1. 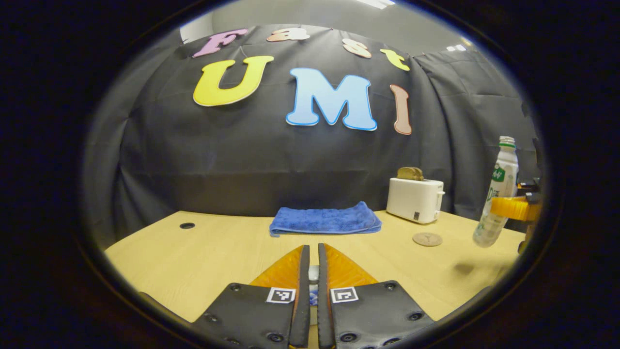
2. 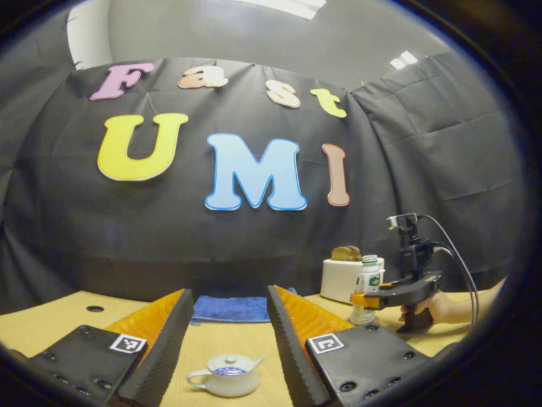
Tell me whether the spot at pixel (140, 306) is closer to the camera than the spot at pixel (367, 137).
yep
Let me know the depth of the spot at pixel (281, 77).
958 mm
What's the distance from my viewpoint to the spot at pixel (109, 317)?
322 mm
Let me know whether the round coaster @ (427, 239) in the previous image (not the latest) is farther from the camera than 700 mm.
nope
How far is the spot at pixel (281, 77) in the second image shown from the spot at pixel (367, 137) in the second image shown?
632 mm
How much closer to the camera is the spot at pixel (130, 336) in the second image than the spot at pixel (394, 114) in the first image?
559 mm
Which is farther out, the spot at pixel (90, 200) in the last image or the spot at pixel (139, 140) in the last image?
the spot at pixel (139, 140) in the last image
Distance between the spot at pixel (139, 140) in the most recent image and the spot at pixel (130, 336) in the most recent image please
776 mm
